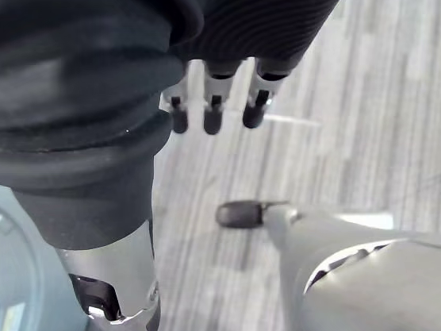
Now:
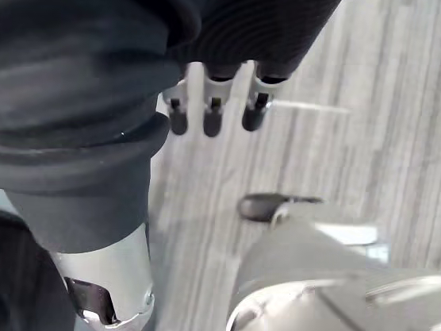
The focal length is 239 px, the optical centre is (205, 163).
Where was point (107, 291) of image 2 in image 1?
on the gripper
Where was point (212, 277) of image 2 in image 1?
[191, 286]
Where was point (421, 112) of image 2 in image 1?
[385, 126]
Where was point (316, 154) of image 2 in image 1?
[292, 163]
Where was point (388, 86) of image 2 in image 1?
[354, 103]
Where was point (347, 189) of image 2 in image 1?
[321, 196]
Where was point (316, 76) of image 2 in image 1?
[290, 92]
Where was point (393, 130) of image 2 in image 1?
[360, 142]
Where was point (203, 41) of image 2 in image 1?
on the gripper
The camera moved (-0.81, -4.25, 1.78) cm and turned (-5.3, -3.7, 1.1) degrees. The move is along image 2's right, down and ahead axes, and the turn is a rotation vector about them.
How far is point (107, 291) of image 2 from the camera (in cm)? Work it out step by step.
In image 1: it moves with the camera, so can't triangulate
Estimated depth ~ 7.2 cm
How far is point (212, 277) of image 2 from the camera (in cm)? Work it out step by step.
In image 1: (191, 286)
Lens distortion: small
Corrected for the turn = (191, 286) rotated by (5.3, 3.7, -1.1) degrees = (209, 259)
Parallax in y = 259 - 277 = -18 px
Pixels from centre = 259 - 163 = 96 px
Depth = (focal length * move down - pixels from centre * move ahead) / parallax = (239 * (-4.25) - 96 * 1.78) / (-18) = (-1015.75 - 170.88) / (-18) = -1186.63 / (-18) = 65.9 cm
